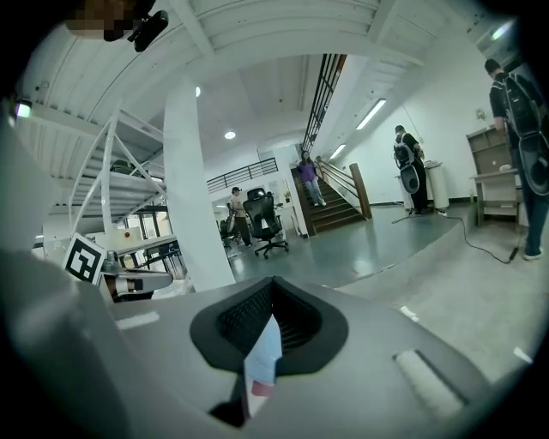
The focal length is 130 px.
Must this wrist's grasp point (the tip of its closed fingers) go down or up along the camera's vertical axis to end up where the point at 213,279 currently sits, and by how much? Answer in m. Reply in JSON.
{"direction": "down", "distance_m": 0.421}

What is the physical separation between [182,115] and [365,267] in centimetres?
212.4

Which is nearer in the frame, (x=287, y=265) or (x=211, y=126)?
(x=287, y=265)

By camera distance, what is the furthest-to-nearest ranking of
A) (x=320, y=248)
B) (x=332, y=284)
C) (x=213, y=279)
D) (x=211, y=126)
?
(x=211, y=126) > (x=320, y=248) > (x=332, y=284) > (x=213, y=279)

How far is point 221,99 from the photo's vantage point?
12.500 feet

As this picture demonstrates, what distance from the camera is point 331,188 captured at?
3963 mm

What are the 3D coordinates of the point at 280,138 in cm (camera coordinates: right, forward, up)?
(25.6, 666.7, 422.7)

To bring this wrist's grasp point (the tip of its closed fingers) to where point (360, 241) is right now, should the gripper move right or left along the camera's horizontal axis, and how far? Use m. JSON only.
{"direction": "right", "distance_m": 1.203}

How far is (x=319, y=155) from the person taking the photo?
15.125 ft

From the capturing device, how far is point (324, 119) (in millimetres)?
2921

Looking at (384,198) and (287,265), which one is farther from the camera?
(384,198)

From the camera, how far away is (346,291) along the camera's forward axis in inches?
31.79

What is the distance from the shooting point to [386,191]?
305.4cm

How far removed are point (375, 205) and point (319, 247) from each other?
10.625ft

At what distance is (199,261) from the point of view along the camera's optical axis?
0.784 metres

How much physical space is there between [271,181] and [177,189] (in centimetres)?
606.5

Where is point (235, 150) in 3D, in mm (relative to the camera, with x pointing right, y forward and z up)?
(-2263, 6730, 3583)

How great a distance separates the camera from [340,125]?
283.8 cm

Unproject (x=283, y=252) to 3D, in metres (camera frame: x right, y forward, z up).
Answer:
(0.138, 2.175, -0.669)

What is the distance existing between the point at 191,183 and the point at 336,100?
3.164 m

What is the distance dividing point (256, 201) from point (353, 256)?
1577 mm

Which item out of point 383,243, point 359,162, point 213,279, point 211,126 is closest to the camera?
point 213,279

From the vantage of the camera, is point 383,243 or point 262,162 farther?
point 262,162

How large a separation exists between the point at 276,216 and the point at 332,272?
1.451 metres

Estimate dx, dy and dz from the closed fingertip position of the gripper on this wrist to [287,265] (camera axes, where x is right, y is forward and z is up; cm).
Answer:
(16.8, 152.1, -62.6)

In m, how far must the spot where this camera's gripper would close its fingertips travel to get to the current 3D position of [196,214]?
0.919

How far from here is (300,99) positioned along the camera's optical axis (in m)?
5.060
